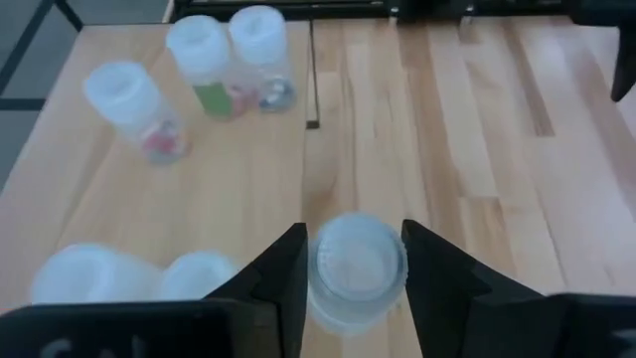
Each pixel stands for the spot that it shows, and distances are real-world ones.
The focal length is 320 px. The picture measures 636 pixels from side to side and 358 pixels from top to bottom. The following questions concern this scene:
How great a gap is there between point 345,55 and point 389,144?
0.556ft

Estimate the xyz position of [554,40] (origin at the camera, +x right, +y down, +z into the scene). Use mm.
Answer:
(349, -213, 476)

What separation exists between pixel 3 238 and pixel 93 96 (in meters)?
0.116

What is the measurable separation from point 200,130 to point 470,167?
307 mm

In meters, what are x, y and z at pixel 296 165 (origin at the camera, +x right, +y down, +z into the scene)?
(-0.017, -0.012, 0.221)

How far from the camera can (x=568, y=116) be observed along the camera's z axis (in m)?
0.412

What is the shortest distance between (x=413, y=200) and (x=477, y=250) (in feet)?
0.275

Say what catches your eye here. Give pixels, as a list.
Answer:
- pale bottle (355, 270)

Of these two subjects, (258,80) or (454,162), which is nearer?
(258,80)

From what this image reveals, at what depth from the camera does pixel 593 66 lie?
449 mm

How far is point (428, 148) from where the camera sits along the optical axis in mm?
400

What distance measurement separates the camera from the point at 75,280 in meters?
0.133

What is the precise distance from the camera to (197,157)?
0.742ft

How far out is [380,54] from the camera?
1.571 feet

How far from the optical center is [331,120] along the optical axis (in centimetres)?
42.7

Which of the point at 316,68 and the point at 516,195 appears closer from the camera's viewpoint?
the point at 516,195

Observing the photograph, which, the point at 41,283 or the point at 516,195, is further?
the point at 516,195

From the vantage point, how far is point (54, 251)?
0.200 m
